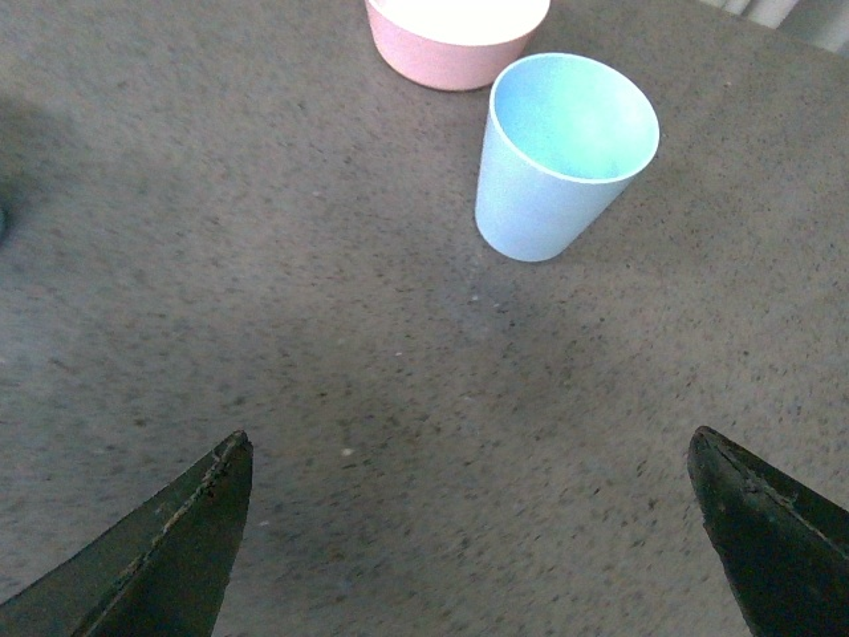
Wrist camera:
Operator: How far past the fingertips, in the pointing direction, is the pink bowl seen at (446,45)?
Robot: 10.5 inches
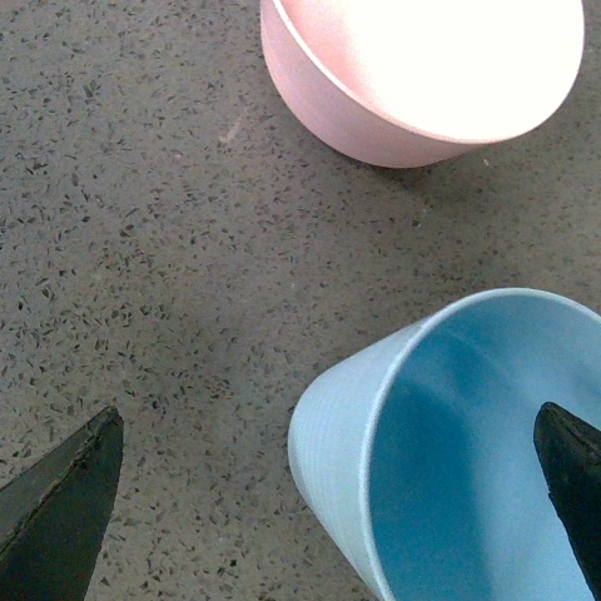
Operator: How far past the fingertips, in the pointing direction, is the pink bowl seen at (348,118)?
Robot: 3.7 inches
